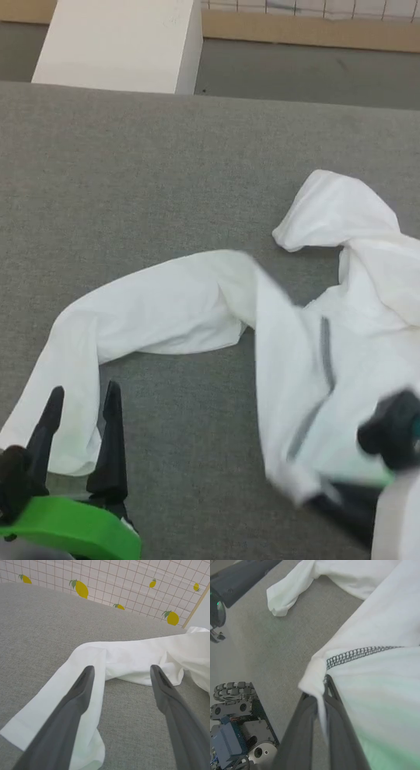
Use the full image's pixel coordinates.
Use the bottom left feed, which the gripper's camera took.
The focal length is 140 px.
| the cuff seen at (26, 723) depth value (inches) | 5.6 |
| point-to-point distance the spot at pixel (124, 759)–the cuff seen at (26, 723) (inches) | 3.9 |
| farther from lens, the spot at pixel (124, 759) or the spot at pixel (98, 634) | spot at pixel (98, 634) |
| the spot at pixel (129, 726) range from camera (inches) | 6.1 |
